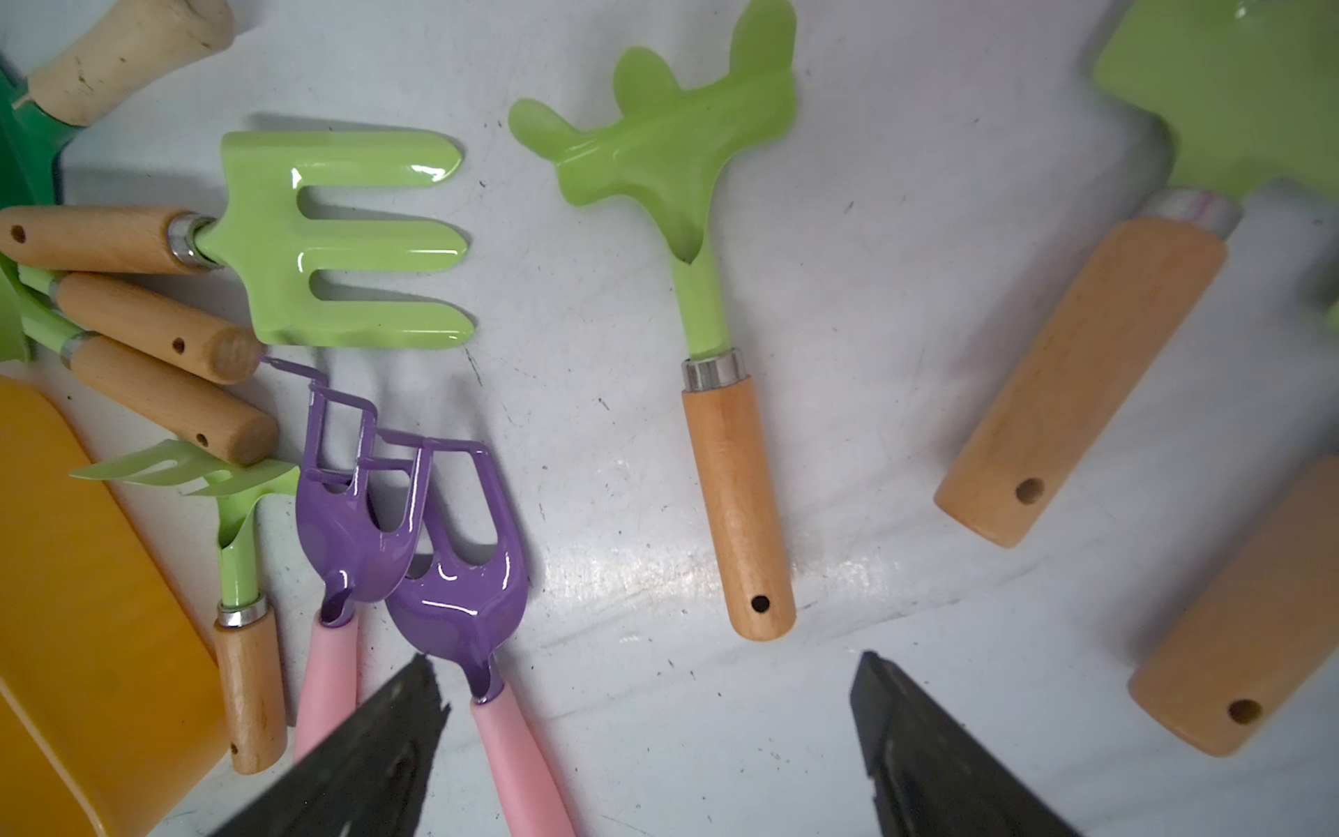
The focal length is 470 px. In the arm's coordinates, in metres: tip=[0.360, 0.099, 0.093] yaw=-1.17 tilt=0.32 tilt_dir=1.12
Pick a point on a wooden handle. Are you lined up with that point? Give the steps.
Wooden handle: pixel (736, 478)
Spot straight below the gripper: (701, 518)
Offset right in the picture ~ 0.013 m
Offset up in the picture ~ 0.023 m
Picture right, in the arm's axes = (cos(yaw), sin(yaw)) = (cos(-1.17), sin(-1.17)) = (0.390, -0.921)
Picture up, in the arm's axes = (-sin(yaw), cos(yaw)) = (0.921, 0.390)
Move = offset right * picture right + offset up * picture up = 0.013 * (0.390, -0.921) + 0.023 * (0.921, 0.390) = (0.026, -0.003) m
Goal = tip + move = (0.360, 0.099) + (0.026, -0.003) = (0.386, 0.096) m
Distance to move = sqrt(0.026**2 + (-0.003)**2) = 0.026 m
Lined up (within 0.02 m)? 0.026 >= 0.02, so no
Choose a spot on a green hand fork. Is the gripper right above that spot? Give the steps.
Green hand fork: pixel (335, 238)
Spot straight below the gripper: (701, 518)
Offset right in the picture ~ -0.132 m
Offset up in the picture ~ 0.092 m
Picture right, in the arm's axes = (cos(yaw), sin(yaw)) = (cos(-1.17), sin(-1.17)) = (0.390, -0.921)
Picture up, in the arm's axes = (-sin(yaw), cos(yaw)) = (0.921, 0.390)
Move = offset right * picture right + offset up * picture up = -0.132 * (0.390, -0.921) + 0.092 * (0.921, 0.390) = (0.033, 0.157) m
Goal = tip + move = (0.360, 0.099) + (0.033, 0.157) = (0.393, 0.256) m
Distance to move = sqrt(0.033**2 + 0.157**2) = 0.160 m
Lined up (within 0.02 m)? 0.160 >= 0.02, so no
